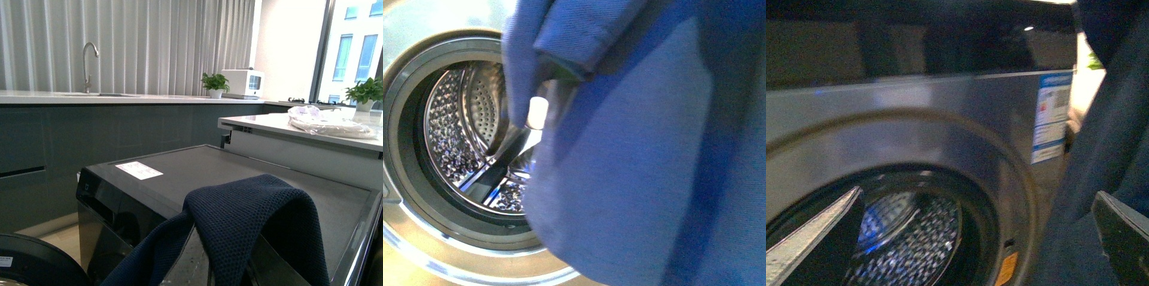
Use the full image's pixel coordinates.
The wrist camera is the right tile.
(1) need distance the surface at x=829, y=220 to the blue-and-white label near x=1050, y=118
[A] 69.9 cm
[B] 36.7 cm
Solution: B
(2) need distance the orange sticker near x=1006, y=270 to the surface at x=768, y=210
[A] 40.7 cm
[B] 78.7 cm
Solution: A
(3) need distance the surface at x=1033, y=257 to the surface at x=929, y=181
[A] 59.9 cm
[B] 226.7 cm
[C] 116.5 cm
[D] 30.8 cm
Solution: D
